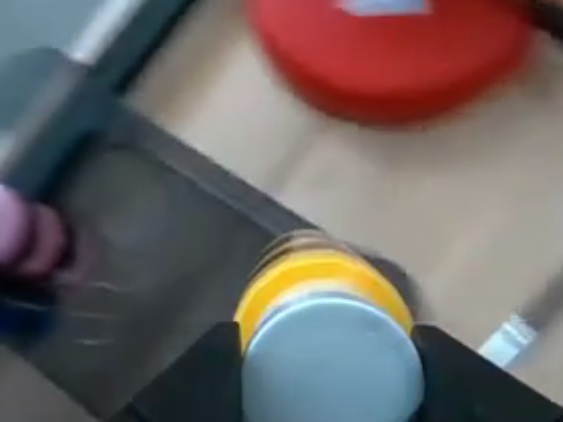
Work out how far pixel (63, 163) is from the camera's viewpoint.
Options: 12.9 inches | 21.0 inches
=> 12.9 inches
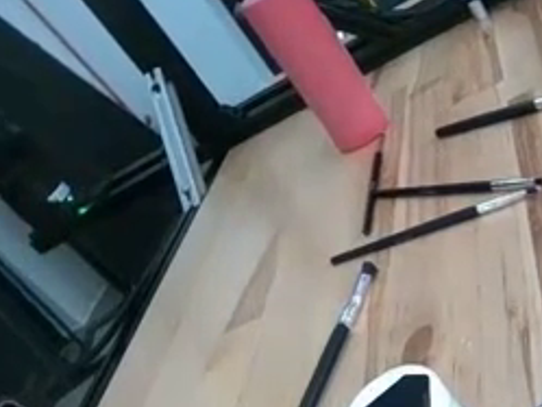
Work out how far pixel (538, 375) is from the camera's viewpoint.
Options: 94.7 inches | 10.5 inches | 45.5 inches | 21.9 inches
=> 10.5 inches
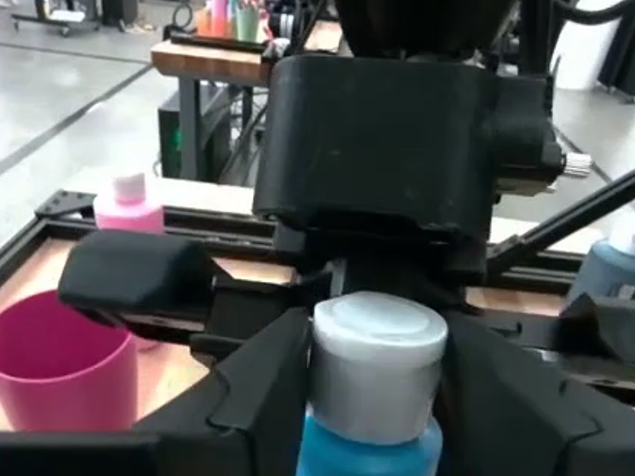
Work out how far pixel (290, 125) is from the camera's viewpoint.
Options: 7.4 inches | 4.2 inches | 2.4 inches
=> 4.2 inches
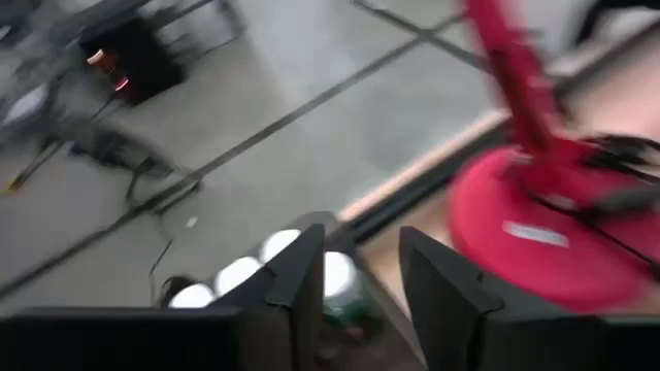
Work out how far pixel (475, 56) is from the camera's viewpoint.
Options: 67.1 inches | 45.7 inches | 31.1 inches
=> 67.1 inches
